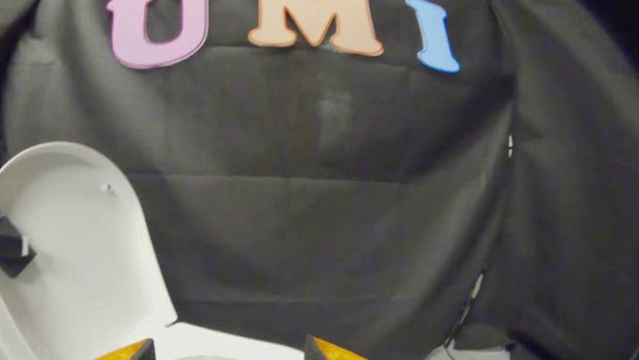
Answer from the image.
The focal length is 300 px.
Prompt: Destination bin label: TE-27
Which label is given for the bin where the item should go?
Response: TE-27

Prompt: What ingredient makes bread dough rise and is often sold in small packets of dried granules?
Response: Yeast

Prompt: Give me the depth of the white oval plastic lid near <84, 254>. Measure in inches. Format: JSON
Response: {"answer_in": 14.3}

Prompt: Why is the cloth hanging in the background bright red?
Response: The cloth in the background is actually black or dark grey, not bright red.

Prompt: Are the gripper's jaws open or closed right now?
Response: Open, with a wide gap

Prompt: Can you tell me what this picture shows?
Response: A gripper with orange-yellow tips is near a white object with a raised rounded lid, in front of a dark cloth with colourful letters along the top.

